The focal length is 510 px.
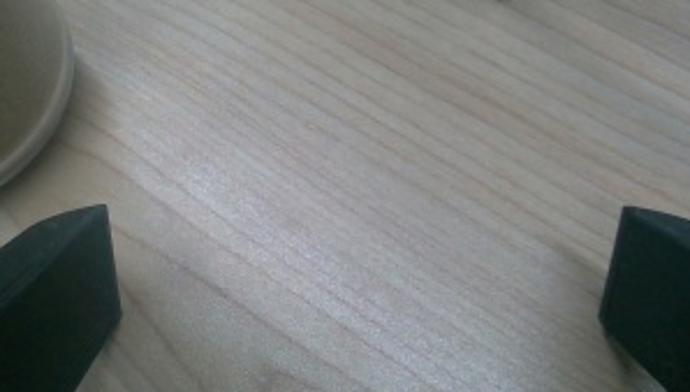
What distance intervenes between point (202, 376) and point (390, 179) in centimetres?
7.9

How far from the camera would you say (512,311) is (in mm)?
144

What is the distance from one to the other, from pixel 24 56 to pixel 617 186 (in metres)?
0.18

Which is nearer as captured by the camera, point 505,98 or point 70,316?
point 70,316

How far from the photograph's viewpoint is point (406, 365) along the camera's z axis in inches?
5.35

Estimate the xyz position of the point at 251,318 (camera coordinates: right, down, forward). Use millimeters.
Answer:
(-26, 34, 139)

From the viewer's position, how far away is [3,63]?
5.15 inches

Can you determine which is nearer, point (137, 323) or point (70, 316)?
point (70, 316)

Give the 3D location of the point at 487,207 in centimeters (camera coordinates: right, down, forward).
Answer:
(4.3, 0.3, 15.7)

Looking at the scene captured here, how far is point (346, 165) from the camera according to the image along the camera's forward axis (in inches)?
6.38

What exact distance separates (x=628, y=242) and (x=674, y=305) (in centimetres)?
1.8

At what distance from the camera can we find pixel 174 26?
0.607 feet

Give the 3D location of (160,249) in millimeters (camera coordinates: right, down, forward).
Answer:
(-55, 16, 147)

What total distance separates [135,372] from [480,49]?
15.5 centimetres

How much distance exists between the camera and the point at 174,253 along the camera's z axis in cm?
14.6

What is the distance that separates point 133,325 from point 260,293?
0.119 ft

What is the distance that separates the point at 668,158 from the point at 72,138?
0.20 metres

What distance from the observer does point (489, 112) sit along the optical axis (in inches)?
6.82

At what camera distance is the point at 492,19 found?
7.59 inches

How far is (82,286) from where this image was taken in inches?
3.56
